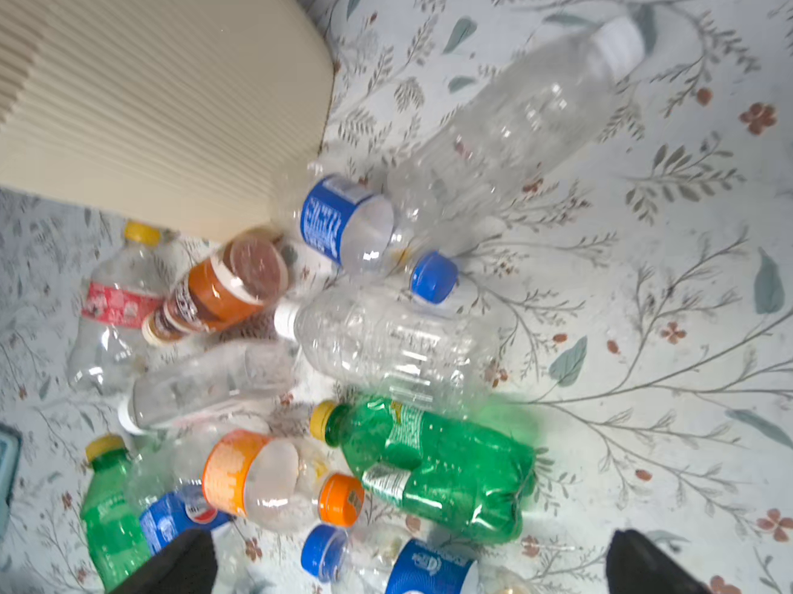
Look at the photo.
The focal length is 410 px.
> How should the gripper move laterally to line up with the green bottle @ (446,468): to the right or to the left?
right
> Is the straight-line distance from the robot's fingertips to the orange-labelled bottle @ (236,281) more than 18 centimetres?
yes
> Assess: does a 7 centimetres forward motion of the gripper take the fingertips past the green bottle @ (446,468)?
no
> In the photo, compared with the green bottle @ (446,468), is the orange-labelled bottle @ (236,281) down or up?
up
